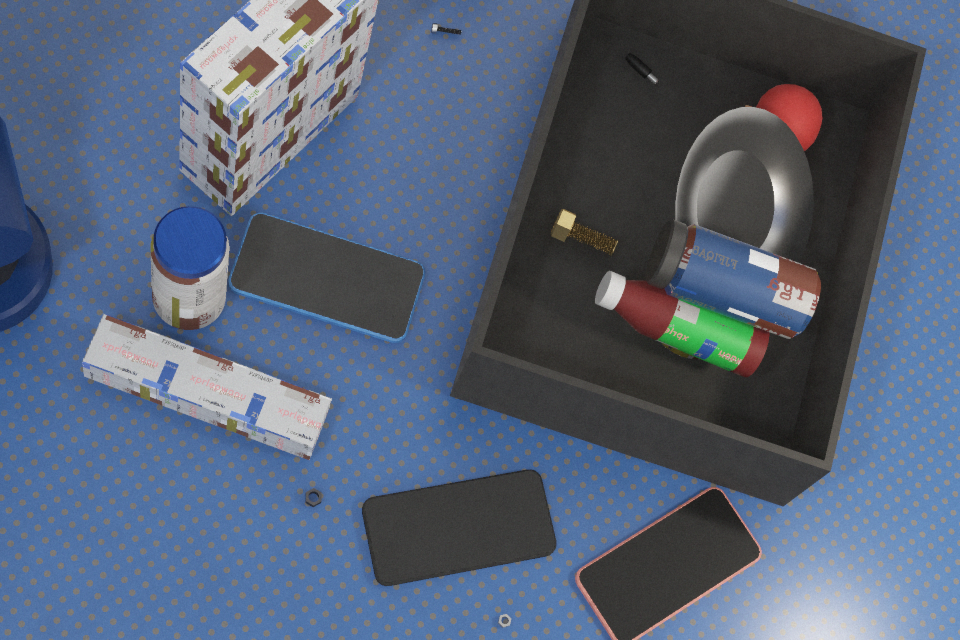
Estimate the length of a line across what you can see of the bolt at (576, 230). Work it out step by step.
Physical span ≈ 5.8 cm
Endpoints: (555, 221), (615, 247)
Span in pixels = sqrt((615 - 555)^2 + (247 - 221)^2) = 65 px
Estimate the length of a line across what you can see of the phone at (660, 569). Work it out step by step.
Physical span ≈ 15.1 cm
Endpoints: (595, 612), (740, 518)
Span in pixels = sqrt((740 - 595)^2 + (612 - 518)^2) = 173 px
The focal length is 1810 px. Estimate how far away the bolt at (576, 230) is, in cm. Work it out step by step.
Distance from the camera = focal length * physical span / span in pixels = 1810 * 5.8 / 65 = 161.5 cm
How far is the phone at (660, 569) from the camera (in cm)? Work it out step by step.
Distance from the camera = focal length * physical span / span in pixels = 1810 * 15.1 / 173 = 158.0 cm
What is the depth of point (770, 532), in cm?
153.1
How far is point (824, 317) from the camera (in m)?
1.588
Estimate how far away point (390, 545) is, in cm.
146.7
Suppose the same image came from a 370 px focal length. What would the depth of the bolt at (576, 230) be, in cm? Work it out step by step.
Distance from the camera = focal length * physical span / span in pixels = 370 * 5.8 / 65 = 33.0 cm
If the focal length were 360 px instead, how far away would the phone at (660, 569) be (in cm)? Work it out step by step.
Distance from the camera = focal length * physical span / span in pixels = 360 * 15.1 / 173 = 31.4 cm
